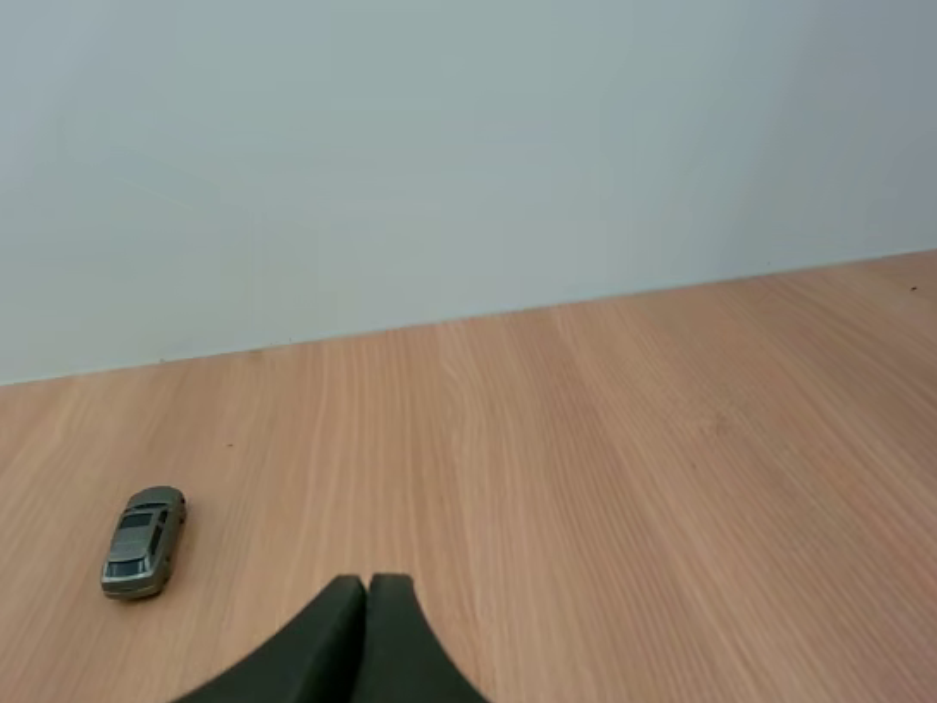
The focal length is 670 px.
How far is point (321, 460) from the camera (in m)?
0.366
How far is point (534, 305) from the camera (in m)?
0.489
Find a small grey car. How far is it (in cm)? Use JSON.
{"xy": [136, 569], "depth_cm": 28.9}
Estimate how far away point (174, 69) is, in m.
0.381
